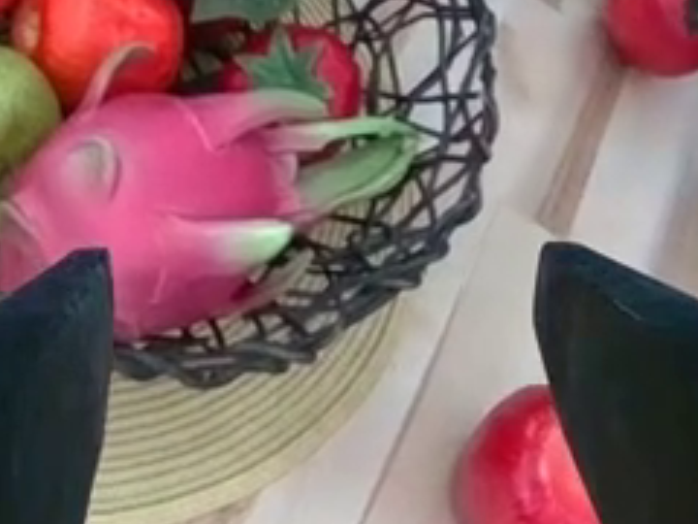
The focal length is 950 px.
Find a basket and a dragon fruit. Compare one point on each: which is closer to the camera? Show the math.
Basket: at (100, 30), depth: about 38.6 cm
Dragon fruit: at (187, 205), depth: about 31.9 cm
Depths: 31.9 < 38.6
Closer: dragon fruit
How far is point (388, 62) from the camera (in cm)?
47.1
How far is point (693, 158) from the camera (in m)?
0.581
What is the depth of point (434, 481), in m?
0.422
